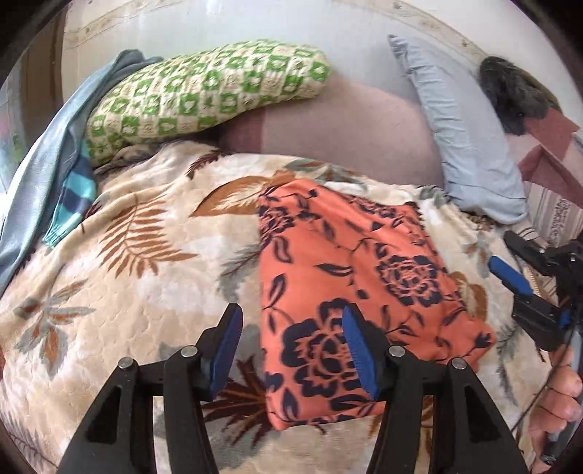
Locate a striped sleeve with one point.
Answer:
(73, 197)

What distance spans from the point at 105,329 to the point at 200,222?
0.619ft

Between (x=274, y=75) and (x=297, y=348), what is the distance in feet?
1.35

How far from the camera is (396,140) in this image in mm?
429

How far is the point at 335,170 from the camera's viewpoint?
412mm

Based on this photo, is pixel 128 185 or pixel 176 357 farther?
pixel 128 185

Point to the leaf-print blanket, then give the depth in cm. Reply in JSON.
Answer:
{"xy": [128, 292], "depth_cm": 19.7}

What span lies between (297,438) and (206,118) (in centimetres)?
47.4

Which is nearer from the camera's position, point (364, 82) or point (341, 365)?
point (341, 365)

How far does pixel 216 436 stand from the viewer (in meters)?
0.13

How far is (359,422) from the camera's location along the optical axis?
150 mm

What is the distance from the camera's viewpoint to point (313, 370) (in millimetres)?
130

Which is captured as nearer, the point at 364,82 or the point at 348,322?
the point at 348,322

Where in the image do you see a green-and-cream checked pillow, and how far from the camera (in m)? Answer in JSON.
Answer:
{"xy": [204, 91], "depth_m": 0.297}

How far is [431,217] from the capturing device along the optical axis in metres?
0.39

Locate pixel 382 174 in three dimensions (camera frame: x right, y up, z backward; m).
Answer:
(0.218, 0.179, -0.476)

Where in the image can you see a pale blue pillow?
[470,146]

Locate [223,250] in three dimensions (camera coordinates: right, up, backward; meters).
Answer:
(-0.082, 0.000, -0.263)

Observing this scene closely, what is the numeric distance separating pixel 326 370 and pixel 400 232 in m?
0.21

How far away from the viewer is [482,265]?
0.32m

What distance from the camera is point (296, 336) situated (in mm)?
148
